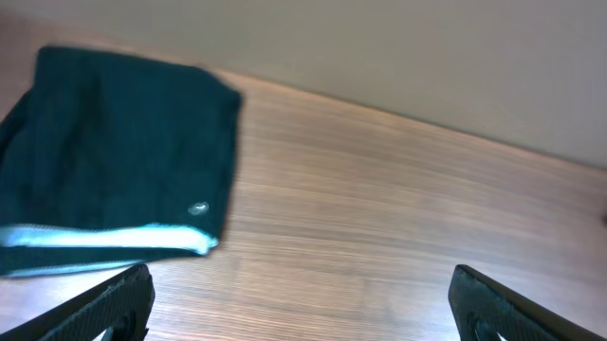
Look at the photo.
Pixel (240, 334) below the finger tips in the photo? yes
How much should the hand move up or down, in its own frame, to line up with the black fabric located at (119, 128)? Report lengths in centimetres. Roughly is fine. 4 centimetres down
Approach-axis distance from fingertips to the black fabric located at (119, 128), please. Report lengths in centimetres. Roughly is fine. 28 centimetres
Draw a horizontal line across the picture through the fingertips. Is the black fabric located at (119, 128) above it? yes
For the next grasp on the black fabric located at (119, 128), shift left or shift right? left
